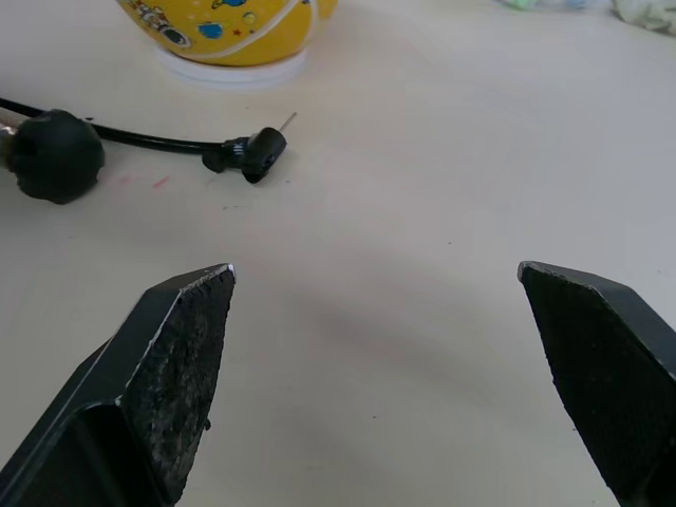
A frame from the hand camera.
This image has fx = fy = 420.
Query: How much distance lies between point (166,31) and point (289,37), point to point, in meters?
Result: Roughly 0.079 meters in a straight line.
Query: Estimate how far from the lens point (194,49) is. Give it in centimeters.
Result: The camera is 27.4 centimeters from point (194,49).
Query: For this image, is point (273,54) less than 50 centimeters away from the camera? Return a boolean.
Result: true
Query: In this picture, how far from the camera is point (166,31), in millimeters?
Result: The depth is 264 millimeters.
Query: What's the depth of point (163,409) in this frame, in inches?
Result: Around 2.5 inches.
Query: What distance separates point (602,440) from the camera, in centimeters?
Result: Point (602,440) sits about 7.1 centimeters away.
